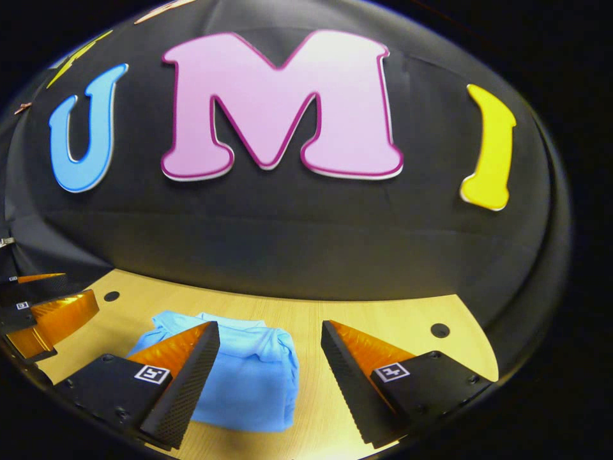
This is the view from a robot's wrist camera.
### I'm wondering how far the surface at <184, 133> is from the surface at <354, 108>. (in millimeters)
approximately 239 mm

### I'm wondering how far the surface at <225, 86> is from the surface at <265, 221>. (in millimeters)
approximately 242 mm

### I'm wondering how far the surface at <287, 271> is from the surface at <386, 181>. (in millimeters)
approximately 256 mm

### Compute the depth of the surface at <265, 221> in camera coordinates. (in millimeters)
approximately 314 mm

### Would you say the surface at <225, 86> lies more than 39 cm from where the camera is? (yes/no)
no

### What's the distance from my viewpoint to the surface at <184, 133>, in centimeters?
approximately 22.3 cm

